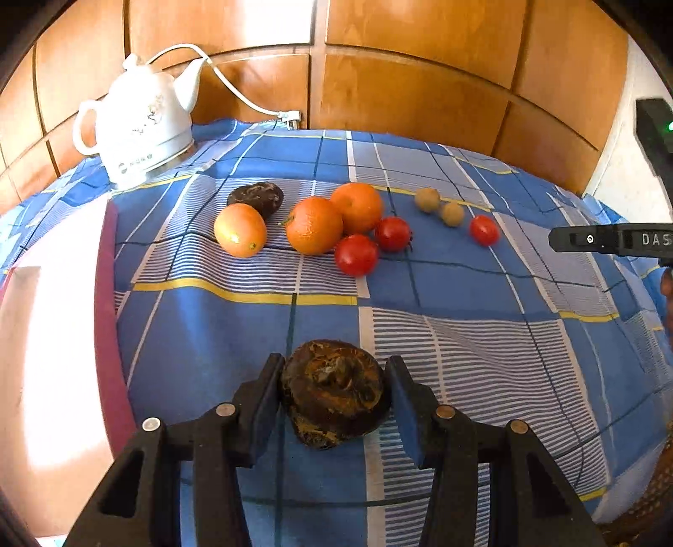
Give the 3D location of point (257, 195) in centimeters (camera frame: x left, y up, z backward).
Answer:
(5.9, 7.6, -18.3)

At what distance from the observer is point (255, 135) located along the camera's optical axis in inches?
13.18

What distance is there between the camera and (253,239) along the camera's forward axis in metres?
0.16

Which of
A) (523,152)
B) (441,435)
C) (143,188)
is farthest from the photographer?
(523,152)

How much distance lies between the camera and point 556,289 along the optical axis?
0.607 ft

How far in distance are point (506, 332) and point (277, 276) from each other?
0.16m

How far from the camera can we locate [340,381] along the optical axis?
93mm

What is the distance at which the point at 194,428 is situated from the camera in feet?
0.22

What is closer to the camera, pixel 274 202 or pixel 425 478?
pixel 425 478

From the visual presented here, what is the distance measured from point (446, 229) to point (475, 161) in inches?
10.77

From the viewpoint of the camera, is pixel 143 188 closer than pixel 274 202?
No

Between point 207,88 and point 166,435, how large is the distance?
523 millimetres

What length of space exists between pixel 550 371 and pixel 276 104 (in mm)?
524

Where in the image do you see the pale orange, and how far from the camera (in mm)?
(241, 230), 151 mm

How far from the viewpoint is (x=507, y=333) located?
0.15m

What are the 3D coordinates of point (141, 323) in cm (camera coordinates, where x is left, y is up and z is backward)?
(12.1, -1.9, -12.8)

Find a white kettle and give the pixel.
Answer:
(139,126)

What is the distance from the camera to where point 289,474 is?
0.09 m

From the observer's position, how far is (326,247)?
0.535 feet
